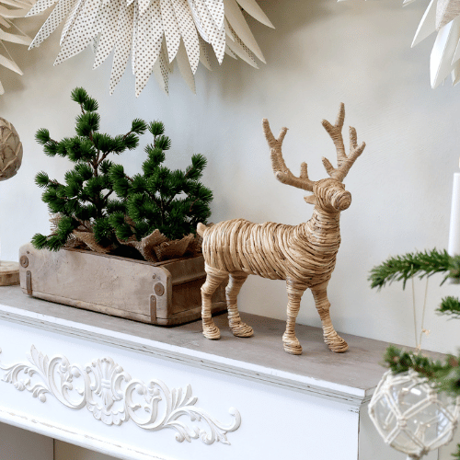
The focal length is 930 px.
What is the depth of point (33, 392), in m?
1.523
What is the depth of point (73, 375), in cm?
147.0
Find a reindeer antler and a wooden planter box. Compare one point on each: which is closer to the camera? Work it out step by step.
Reindeer antler: at (340, 147), depth ≈ 129.1 cm
Wooden planter box: at (119, 284), depth ≈ 146.5 cm
Comparison: 129.1 < 146.5
Closer to the camera: reindeer antler
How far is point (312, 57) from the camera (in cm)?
146.7
